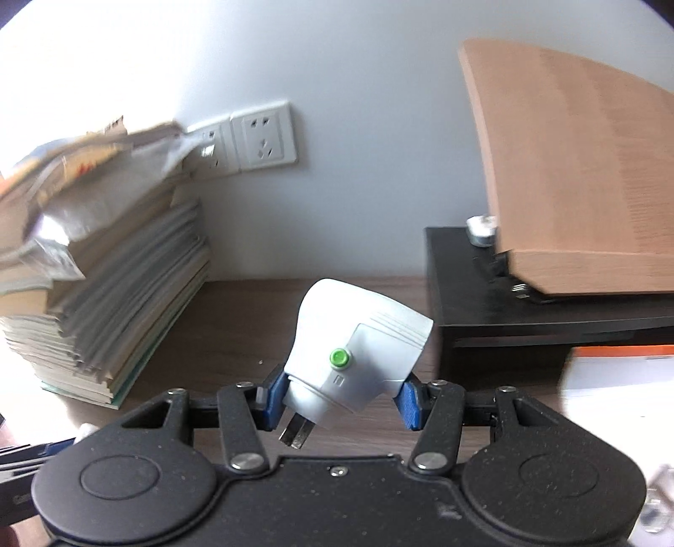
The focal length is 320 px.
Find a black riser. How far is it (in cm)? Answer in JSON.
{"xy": [467, 301], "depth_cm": 23.4}
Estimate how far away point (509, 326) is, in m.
0.215
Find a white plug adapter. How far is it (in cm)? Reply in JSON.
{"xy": [358, 353], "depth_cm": 11.4}
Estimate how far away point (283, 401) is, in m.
0.115
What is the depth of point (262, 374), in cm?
30.5
